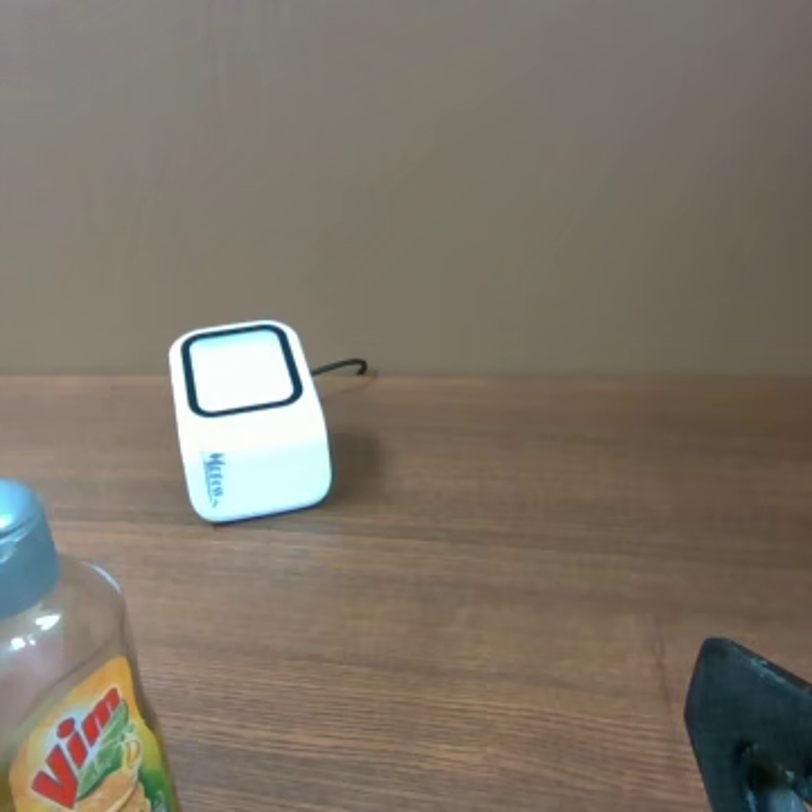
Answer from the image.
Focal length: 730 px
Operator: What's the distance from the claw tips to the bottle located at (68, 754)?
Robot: 5.2 inches
